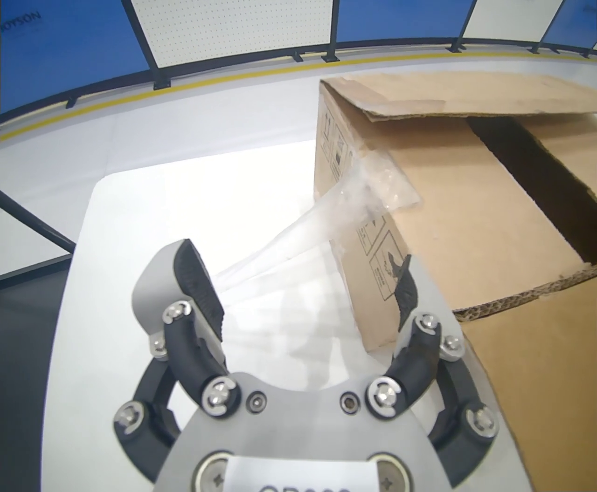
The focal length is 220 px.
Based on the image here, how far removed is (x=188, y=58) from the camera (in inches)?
64.59

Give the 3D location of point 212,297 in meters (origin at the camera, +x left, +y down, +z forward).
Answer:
(0.042, 0.024, 0.106)

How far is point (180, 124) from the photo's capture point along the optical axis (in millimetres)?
1474

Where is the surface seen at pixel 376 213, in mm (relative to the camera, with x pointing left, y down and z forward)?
(-50, -23, 150)

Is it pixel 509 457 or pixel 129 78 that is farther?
pixel 129 78

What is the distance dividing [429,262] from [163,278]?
0.13 metres

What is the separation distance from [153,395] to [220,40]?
90.66 inches

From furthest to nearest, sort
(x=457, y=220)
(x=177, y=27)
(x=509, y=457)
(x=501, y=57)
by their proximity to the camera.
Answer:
1. (x=501, y=57)
2. (x=177, y=27)
3. (x=509, y=457)
4. (x=457, y=220)

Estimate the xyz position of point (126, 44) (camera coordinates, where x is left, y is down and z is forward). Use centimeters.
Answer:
(126.1, -144.9, 145.2)

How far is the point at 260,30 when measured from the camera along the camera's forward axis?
1.62 meters

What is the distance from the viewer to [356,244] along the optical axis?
208 mm

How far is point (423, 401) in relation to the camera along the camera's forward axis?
0.22 metres

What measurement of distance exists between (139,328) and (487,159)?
0.39 m

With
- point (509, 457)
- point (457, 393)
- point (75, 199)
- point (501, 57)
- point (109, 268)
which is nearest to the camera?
point (457, 393)

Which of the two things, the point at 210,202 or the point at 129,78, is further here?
the point at 129,78

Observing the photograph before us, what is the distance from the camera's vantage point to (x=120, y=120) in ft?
4.97

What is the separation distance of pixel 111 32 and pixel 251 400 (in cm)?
238.1

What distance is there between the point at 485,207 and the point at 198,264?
7.03 inches

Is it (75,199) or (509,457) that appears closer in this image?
(509,457)

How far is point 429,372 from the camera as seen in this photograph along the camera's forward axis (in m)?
0.07

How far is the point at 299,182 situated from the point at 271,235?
0.357 ft

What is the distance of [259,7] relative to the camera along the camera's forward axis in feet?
4.93

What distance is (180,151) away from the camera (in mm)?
1337
